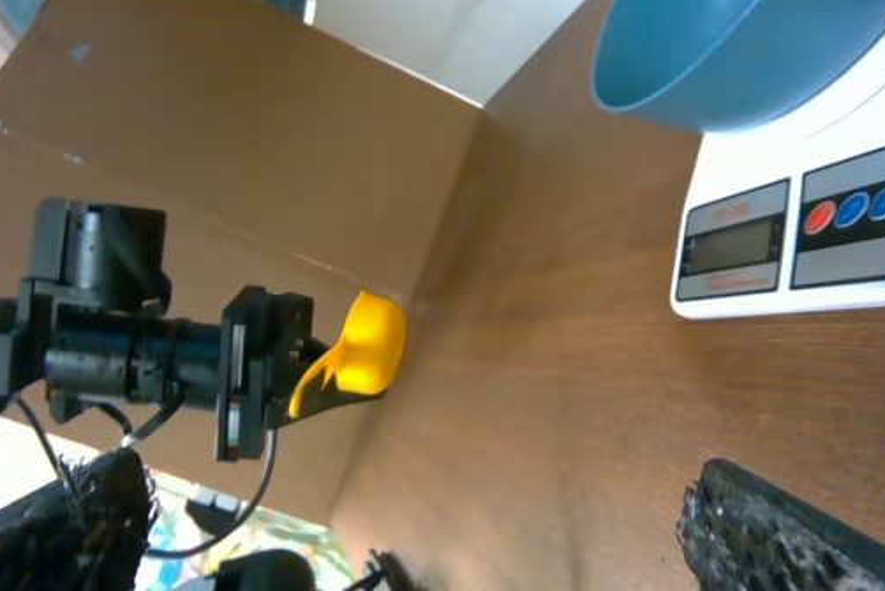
The scale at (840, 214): still ahead of the fingertips after they advance 84 mm in the direction they face? Yes or no? Yes
Right or left: which way to slide the gripper toward the yellow scoop? left
What's the sideways correction so the jaws line up with the scale (millimeters)? No need to be exact. Count right as positive. 172
What forward distance along the gripper's pointing direction separates the fingertips from the yellow scoop (millimeters)? No need to be exact. 223
